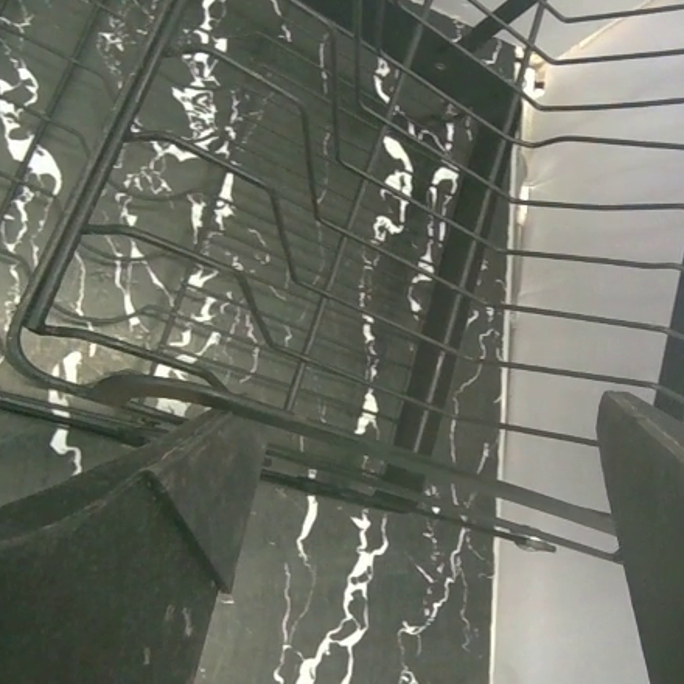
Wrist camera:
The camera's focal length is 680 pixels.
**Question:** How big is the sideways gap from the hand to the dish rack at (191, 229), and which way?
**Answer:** 13.3 cm left.

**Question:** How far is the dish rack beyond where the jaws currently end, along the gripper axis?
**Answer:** 21.1 cm.

